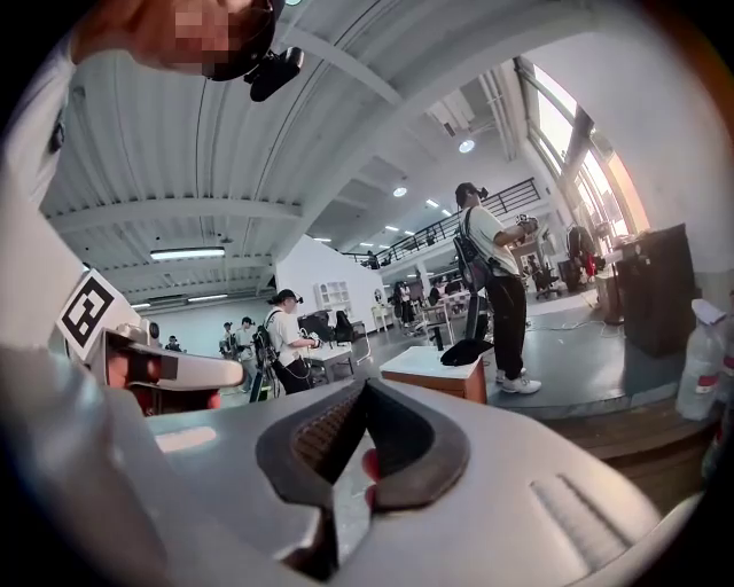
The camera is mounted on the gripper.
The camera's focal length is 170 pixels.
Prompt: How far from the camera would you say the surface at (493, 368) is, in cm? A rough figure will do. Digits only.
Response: 144

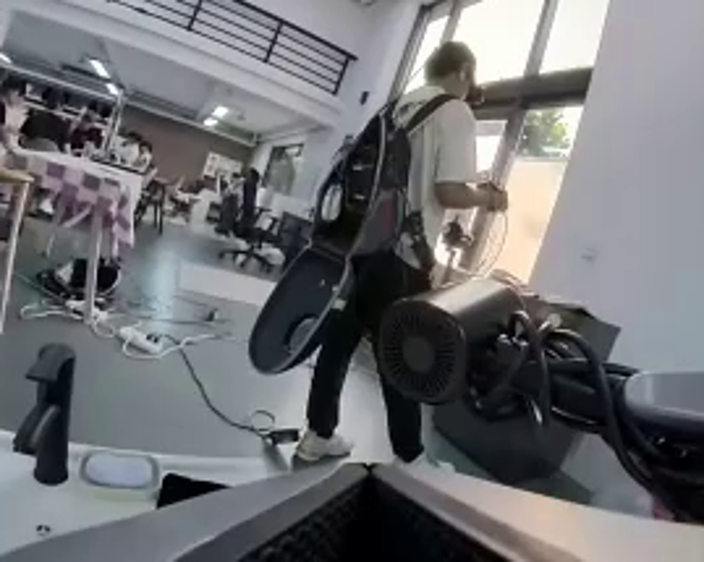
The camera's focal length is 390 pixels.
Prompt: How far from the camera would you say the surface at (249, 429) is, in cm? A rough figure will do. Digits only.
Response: 152

